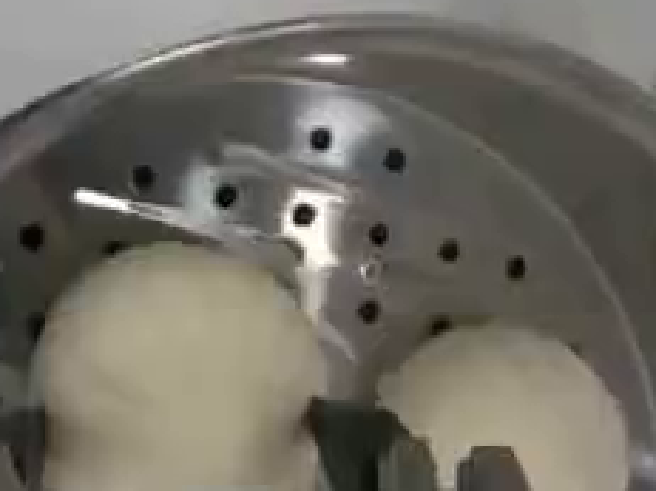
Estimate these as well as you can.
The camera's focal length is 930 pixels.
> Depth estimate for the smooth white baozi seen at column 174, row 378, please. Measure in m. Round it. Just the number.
0.20
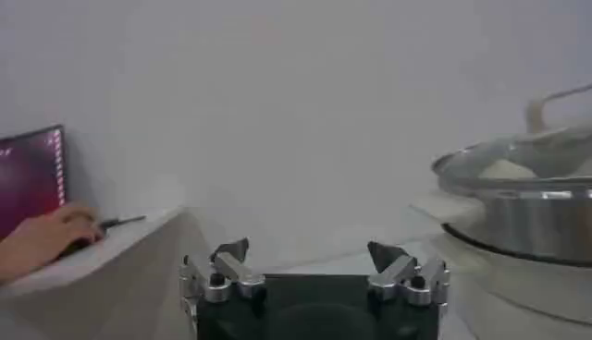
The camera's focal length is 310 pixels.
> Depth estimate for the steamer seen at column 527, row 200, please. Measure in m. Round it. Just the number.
0.26
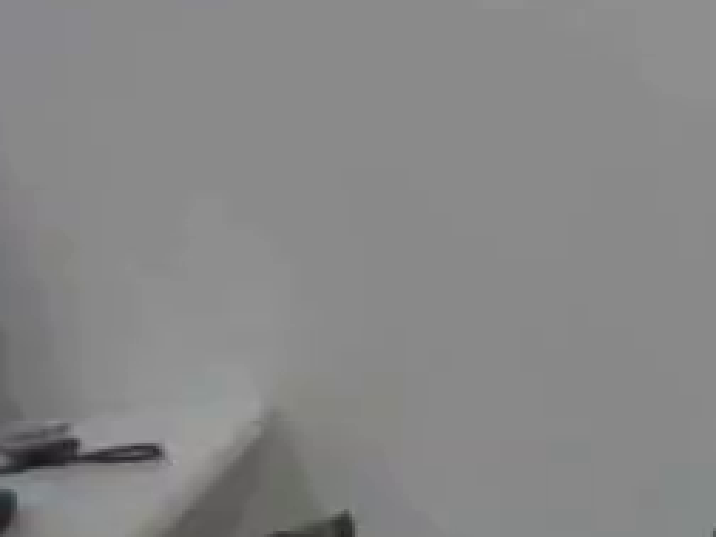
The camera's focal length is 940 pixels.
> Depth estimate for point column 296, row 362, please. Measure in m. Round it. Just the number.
0.75
